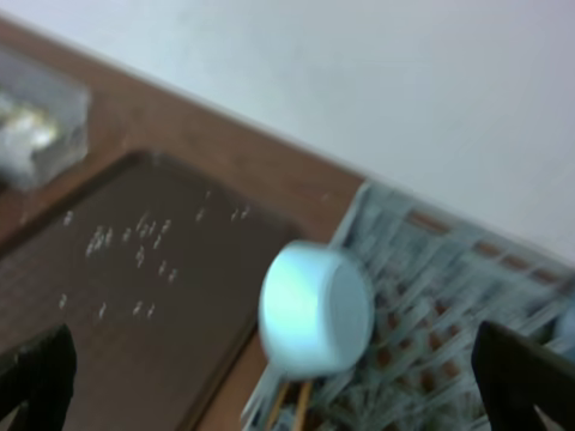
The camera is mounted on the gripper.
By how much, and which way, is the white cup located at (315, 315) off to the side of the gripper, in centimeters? Right by 3.0 centimeters.
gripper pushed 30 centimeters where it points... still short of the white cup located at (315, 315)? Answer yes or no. No.
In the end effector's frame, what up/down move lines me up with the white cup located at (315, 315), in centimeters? Down by 12.2 centimeters.
